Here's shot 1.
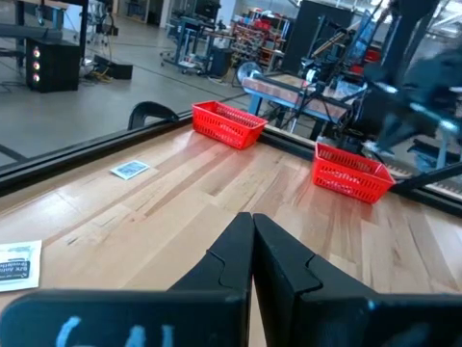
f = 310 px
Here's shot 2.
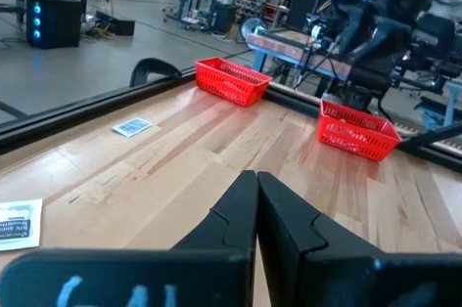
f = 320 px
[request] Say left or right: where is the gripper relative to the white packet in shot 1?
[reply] right
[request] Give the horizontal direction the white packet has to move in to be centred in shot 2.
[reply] right
